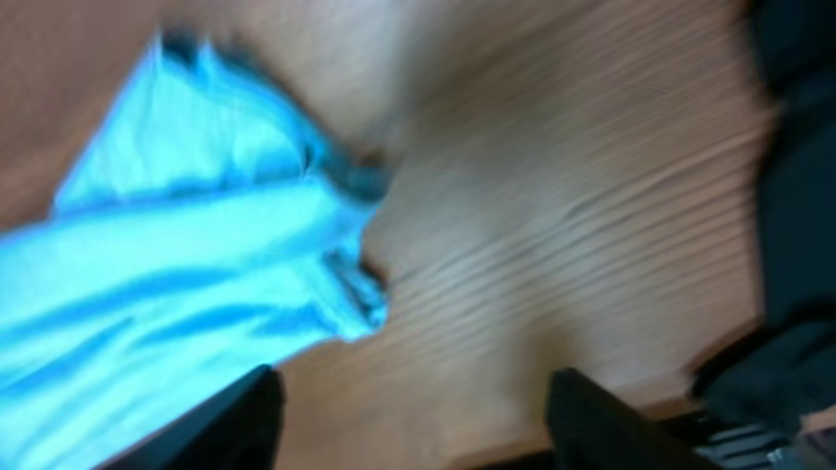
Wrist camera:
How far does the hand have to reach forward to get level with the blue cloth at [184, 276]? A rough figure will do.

14 cm

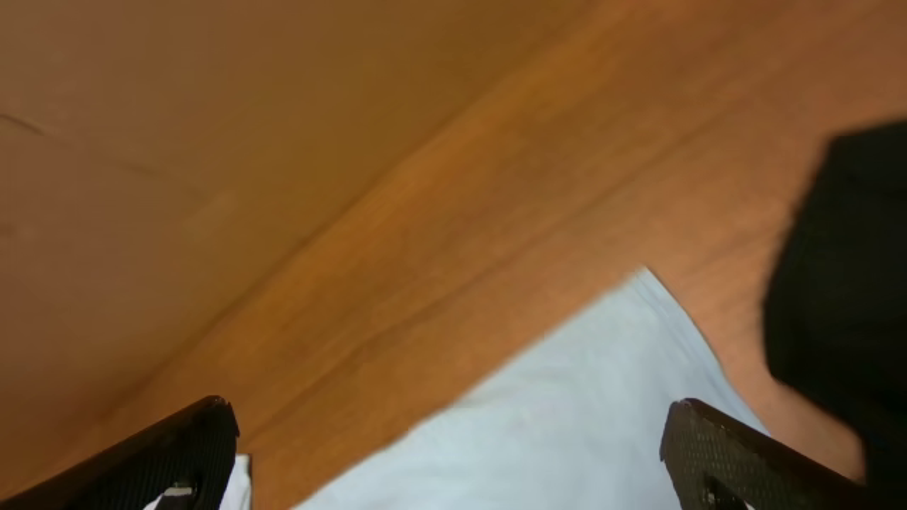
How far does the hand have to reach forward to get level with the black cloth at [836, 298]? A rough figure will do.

15 cm

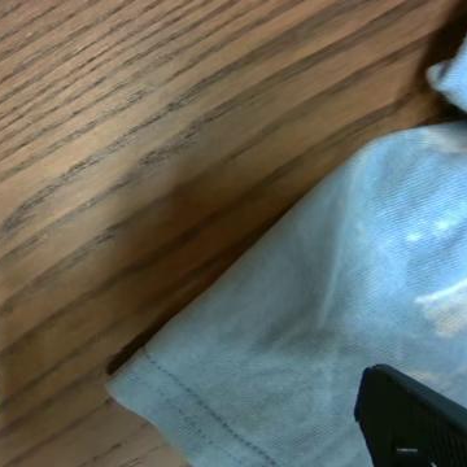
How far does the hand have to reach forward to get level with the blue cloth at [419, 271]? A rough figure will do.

3 cm

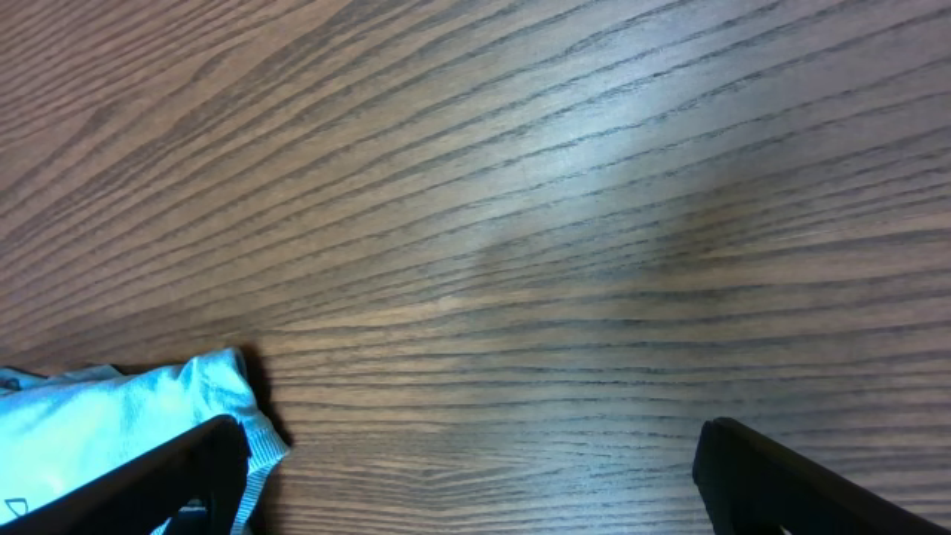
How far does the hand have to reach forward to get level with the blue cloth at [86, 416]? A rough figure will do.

9 cm

